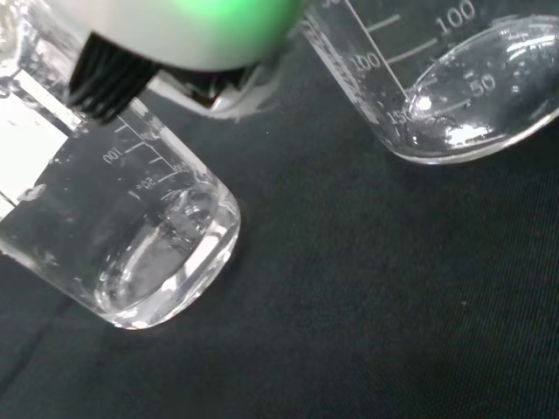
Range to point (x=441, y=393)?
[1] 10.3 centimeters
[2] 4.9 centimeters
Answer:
[1]
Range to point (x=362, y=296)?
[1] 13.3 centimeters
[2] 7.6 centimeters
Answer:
[1]
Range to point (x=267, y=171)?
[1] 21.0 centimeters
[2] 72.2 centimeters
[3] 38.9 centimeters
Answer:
[1]
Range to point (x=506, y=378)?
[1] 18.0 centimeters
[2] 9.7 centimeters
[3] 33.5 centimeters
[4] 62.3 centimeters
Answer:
[2]
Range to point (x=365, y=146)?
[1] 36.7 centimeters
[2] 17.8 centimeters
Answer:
[2]
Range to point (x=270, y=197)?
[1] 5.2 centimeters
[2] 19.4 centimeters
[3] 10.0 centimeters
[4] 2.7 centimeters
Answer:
[2]
